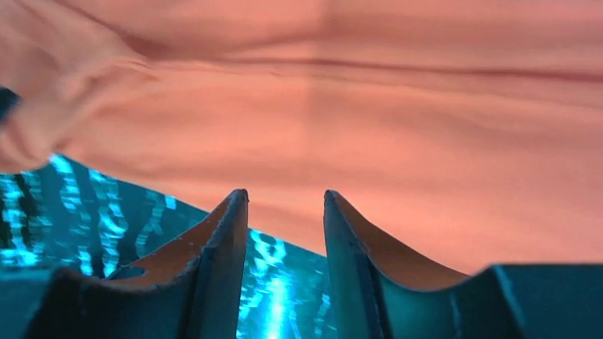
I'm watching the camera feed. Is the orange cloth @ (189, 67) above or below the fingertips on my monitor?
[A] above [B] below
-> A
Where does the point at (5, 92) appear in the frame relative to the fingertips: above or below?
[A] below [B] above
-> B
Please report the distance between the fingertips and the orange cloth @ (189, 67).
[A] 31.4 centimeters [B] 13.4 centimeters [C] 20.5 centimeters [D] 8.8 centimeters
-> B
